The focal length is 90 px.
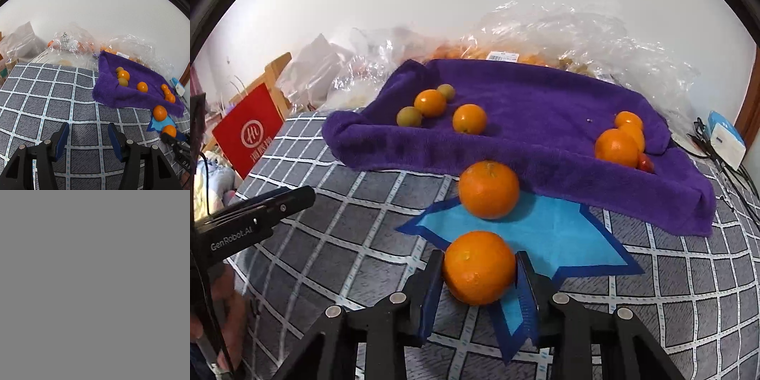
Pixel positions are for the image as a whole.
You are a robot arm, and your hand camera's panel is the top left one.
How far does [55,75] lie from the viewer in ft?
0.58

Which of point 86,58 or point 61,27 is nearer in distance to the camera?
point 86,58

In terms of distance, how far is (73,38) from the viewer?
26.3cm

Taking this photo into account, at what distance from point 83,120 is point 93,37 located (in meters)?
0.43

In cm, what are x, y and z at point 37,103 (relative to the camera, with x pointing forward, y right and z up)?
(12.5, -9.3, -1.3)

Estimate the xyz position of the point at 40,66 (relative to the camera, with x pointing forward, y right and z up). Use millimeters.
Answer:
(179, -127, 72)

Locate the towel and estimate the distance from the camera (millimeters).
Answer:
(104, 90), 138 millimeters

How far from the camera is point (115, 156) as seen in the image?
9.8 centimetres

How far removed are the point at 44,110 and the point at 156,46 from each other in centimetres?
61.5

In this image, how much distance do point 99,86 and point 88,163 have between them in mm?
110

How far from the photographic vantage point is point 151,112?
186 mm

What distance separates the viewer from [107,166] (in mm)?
86

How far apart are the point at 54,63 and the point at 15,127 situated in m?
0.18

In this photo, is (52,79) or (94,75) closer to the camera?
(52,79)

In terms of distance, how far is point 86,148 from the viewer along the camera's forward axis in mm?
100

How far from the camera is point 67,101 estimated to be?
14.7 centimetres

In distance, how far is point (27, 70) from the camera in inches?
6.25

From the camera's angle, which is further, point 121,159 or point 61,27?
point 61,27
